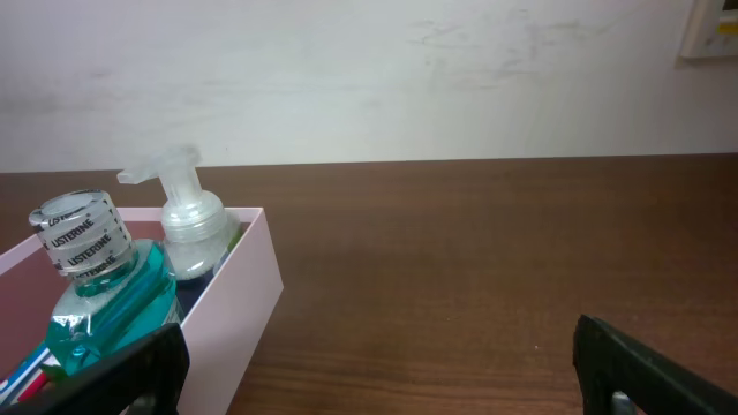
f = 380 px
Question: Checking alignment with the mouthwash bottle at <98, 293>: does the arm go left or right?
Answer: left

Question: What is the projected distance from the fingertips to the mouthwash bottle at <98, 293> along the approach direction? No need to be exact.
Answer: around 7 centimeters

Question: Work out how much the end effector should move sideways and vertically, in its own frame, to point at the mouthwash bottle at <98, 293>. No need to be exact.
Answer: 13 centimeters to the left, 4 centimeters down

